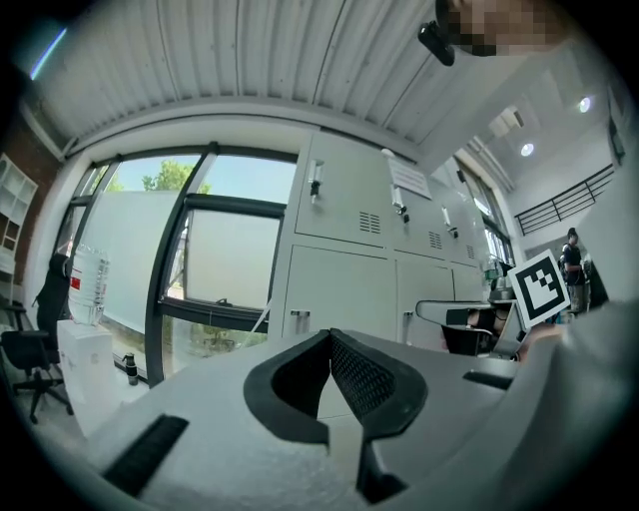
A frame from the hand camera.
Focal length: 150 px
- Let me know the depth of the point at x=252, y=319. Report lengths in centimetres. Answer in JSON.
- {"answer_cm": 84.9}
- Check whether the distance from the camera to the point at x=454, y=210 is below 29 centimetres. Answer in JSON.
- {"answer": false}
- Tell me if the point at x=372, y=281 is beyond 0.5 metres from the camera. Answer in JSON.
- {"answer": false}
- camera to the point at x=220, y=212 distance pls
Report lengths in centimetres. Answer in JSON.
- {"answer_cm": 109.2}
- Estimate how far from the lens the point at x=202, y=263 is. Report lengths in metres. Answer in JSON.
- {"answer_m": 1.016}
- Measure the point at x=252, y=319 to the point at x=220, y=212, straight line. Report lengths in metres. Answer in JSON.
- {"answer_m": 0.903}
